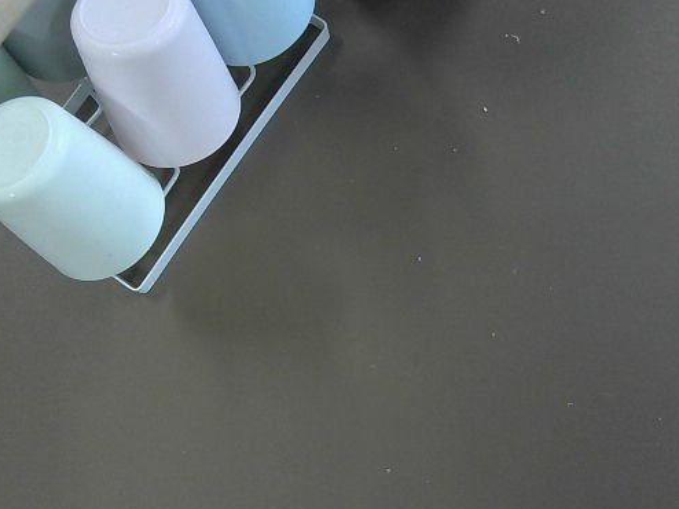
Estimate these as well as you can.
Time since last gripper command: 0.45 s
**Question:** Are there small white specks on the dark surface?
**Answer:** Yes, several

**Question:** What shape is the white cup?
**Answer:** It is a slightly tapered cylinder.

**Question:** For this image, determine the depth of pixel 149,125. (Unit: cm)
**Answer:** roughly 32.9 centimetres

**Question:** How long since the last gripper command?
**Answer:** 0.45 s

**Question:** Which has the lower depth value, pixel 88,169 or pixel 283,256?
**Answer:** pixel 88,169

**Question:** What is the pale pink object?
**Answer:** An upside-down cup

